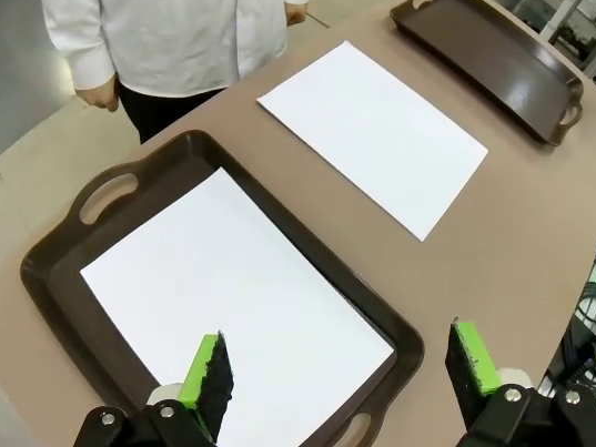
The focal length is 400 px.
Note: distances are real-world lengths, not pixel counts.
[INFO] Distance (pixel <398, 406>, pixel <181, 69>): 59 cm
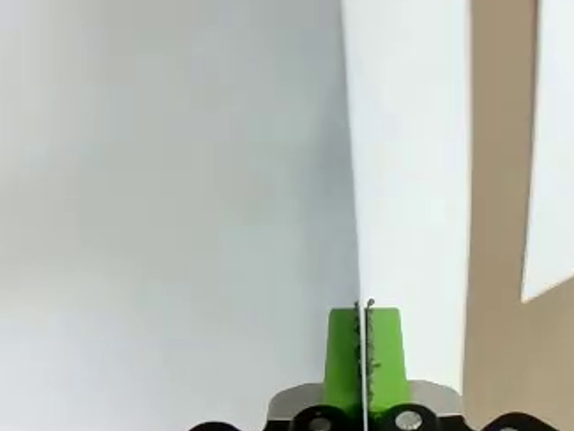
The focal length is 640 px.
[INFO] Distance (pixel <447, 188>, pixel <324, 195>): 8 cm
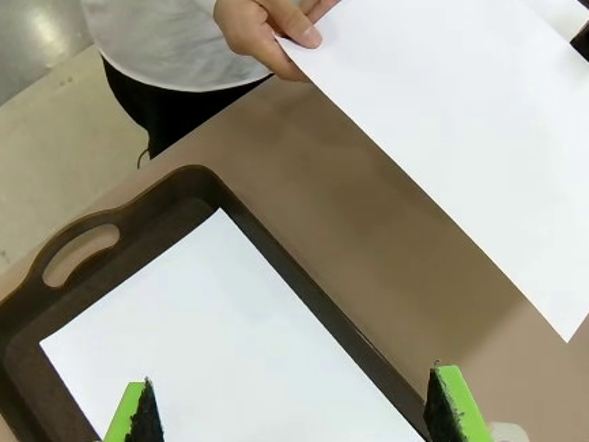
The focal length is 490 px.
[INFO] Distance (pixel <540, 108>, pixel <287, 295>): 27 cm
